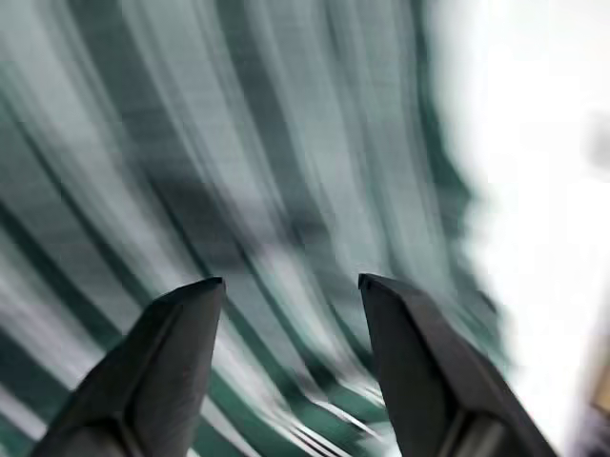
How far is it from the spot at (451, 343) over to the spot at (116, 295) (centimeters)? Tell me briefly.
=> About 10.6 cm, straight-line.
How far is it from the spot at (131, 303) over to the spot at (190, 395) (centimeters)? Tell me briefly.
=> About 5.1 cm, straight-line.
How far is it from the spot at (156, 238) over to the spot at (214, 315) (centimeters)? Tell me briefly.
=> About 3.8 cm, straight-line.
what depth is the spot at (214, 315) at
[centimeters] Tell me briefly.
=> Roughly 9.0 cm.
